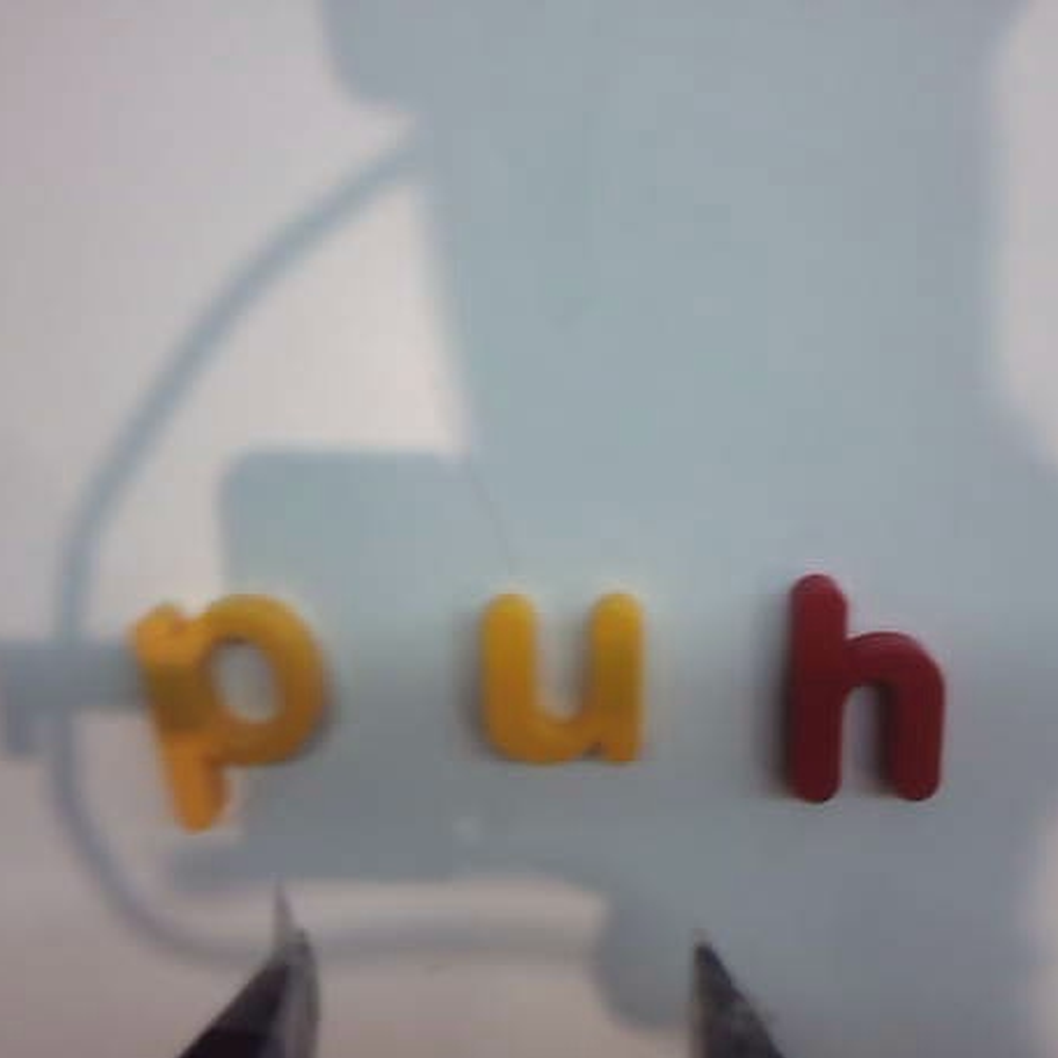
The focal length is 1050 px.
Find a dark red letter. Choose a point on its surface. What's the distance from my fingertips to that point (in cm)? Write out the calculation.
Where the fingertips would meet: pixel (497, 964), depth ≈ 9.6 cm
Dark red letter: pixel (831, 662), depth ≈ 14.3 cm
Ahead = object depth - fingertip depth = 14.3 - 9.6 = 4.7 cm
Right of the fingertips ≈ 4.1 cm
Down from the fingertips ≈ -2.2 cm
Straight-line distance = √(ahead² + right² + down²) = √(4.7² + 4.1² + (-2.2)²) = 6.6 cm
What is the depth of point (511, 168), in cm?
13.2
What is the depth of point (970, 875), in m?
0.158
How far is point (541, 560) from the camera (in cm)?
14.6
